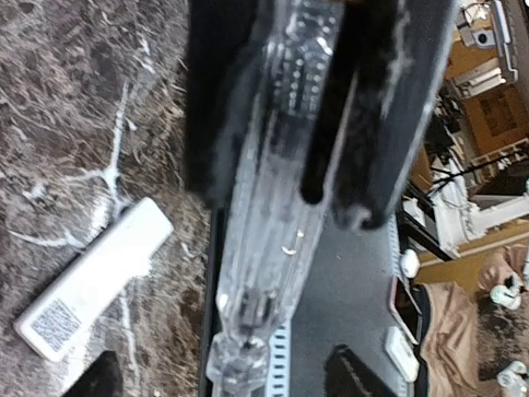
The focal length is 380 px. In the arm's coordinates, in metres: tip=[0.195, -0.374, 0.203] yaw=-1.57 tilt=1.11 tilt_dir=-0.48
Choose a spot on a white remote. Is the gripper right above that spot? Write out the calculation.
White remote: pixel (81, 293)
Spot straight below the gripper: (42, 349)
Error right in the picture ≈ 0.023 m
Error up in the picture ≈ 0.042 m
Picture right, in the arm's axes = (cos(yaw), sin(yaw)) = (cos(-1.57), sin(-1.57)) = (0.001, -1.000)
Picture up, in the arm's axes = (-sin(yaw), cos(yaw)) = (1.000, 0.001)
Move = error right × picture right + error up × picture up = 0.023 × (0.001, -1.000) + 0.042 × (1.000, 0.001) = (0.042, -0.023) m
New position = tip + move = (0.195, -0.374) + (0.042, -0.023) = (0.237, -0.397) m
Distance to move = √(0.042² + (-0.023)²) = 0.048 m
Lined up (within 0.02 m)? 0.048 ≥ 0.02, so no
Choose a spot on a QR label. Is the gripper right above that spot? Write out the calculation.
QR label: pixel (57, 325)
Spot straight below the gripper: (42, 349)
Error right in the picture ≈ 0.008 m
Error up in the picture ≈ 0.018 m
Picture right, in the arm's axes = (cos(yaw), sin(yaw)) = (cos(-1.57), sin(-1.57)) = (0.001, -1.000)
Picture up, in the arm's axes = (-sin(yaw), cos(yaw)) = (1.000, 0.001)
Move = error right × picture right + error up × picture up = 0.008 × (0.001, -1.000) + 0.018 × (1.000, 0.001) = (0.018, -0.008) m
New position = tip + move = (0.195, -0.374) + (0.018, -0.008) = (0.213, -0.382) m
Distance to move = √(0.018² + (-0.008)²) = 0.01970 m
Lined up (within 0.02 m)? 0.01970 < 0.02, so yes
